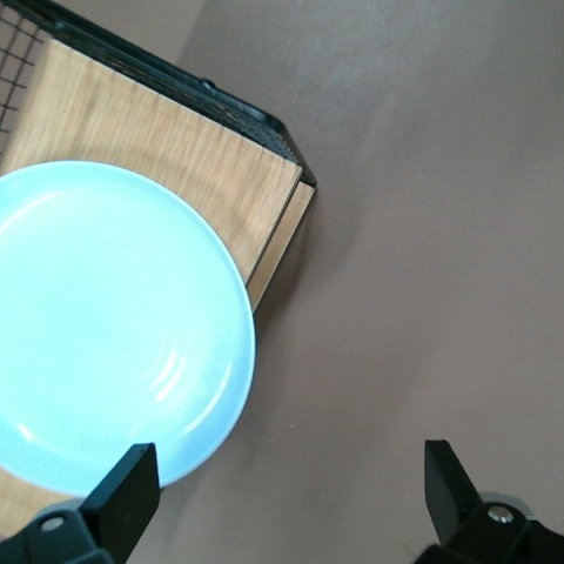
Query: How far must you still advance to be level with the plate at (84, 329)?
Result: 89 millimeters
Query: Is the plate at (84, 329) on the gripper's line, within 50 millimeters? Yes or no?
Result: no
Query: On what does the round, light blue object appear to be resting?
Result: On a wood-grain surface.
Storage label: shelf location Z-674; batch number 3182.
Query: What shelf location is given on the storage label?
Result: The shelf location given on the label is Z-674.
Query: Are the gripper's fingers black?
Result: Yes, they are black.
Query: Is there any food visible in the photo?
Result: No, there is no food visible in the photo.
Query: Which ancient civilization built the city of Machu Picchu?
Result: The Inca civilization.
